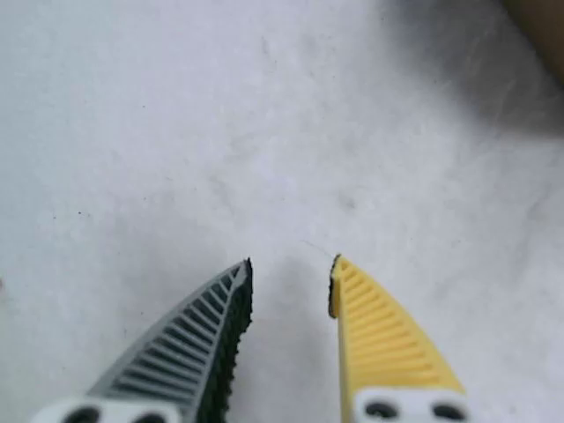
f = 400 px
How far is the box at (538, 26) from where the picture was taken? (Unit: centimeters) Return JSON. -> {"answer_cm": 15.9}
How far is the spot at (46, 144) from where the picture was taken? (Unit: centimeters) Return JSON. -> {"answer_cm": 26.8}
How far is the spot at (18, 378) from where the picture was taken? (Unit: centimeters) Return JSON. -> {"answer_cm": 23.5}
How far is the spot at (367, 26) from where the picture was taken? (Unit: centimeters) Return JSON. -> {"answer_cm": 19.9}
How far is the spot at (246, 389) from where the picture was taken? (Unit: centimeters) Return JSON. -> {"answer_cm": 18.5}
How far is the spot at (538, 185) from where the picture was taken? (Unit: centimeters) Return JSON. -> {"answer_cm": 15.8}
